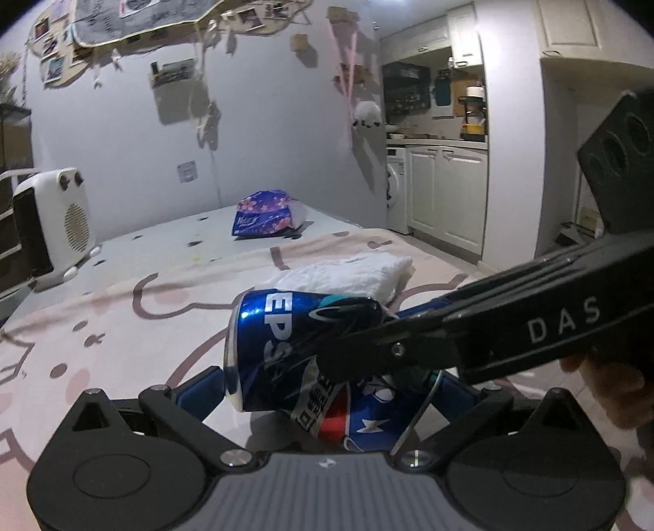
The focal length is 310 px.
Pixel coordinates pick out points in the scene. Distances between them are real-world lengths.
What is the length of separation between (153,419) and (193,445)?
2.7 centimetres

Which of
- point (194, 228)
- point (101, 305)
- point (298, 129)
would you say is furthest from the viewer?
point (298, 129)

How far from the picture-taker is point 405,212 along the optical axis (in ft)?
8.656

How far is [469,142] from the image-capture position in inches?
67.72

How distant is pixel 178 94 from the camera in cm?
64.6

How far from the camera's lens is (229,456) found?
6.1cm

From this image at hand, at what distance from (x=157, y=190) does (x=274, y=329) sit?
0.839 metres

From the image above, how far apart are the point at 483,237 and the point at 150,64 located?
209.1 cm

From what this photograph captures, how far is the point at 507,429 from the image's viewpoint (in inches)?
3.31

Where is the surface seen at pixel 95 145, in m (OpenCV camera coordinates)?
(-0.657, -0.435, 0.600)

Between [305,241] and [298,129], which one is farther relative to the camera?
[298,129]

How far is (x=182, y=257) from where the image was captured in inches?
18.57

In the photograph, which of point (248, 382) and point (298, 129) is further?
point (298, 129)

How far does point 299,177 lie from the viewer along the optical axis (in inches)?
35.78

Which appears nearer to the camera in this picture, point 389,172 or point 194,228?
point 194,228

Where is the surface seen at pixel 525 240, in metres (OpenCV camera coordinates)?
(1.218, -0.356, 1.562)

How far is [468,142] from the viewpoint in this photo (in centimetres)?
172.4

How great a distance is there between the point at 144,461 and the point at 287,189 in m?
0.942

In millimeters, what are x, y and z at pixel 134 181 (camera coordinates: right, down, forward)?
(-550, -334, 704)

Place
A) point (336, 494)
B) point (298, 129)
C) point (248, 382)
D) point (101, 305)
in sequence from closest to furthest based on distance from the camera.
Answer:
point (336, 494) → point (248, 382) → point (101, 305) → point (298, 129)

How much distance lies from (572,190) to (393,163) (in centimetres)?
159.1

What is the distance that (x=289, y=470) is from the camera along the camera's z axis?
57mm

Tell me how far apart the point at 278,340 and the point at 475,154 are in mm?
2131
